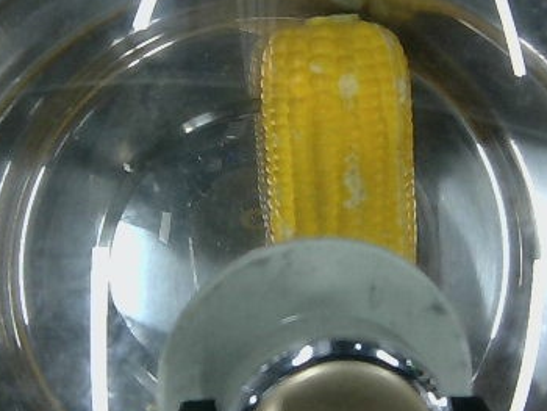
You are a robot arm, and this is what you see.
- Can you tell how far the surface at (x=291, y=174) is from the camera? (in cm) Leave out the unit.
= 24.0
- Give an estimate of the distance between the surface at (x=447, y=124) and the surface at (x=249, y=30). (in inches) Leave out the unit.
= 2.9
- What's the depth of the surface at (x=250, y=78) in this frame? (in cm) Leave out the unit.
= 23.7
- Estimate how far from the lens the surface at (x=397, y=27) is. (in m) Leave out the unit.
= 0.221
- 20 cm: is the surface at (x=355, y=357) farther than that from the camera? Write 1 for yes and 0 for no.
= 0
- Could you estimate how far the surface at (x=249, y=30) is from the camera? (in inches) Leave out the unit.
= 8.7
